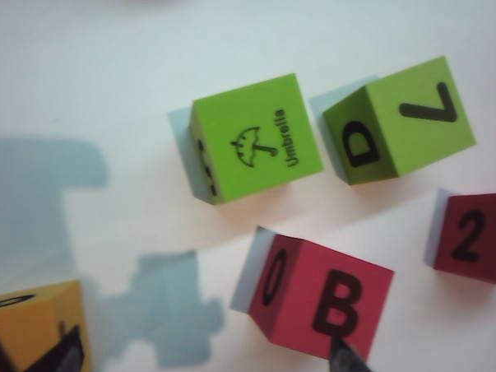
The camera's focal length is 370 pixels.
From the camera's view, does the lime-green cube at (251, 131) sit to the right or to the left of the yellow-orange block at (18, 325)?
right
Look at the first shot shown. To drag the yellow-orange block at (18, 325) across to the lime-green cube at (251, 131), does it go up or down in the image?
up
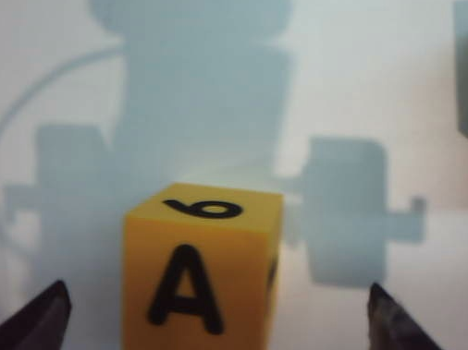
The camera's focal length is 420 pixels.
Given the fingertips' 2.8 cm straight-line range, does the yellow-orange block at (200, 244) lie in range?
no
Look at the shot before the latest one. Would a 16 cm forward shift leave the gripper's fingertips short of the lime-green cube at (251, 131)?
no
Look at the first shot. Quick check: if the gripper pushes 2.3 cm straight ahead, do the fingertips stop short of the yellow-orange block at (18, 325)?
yes
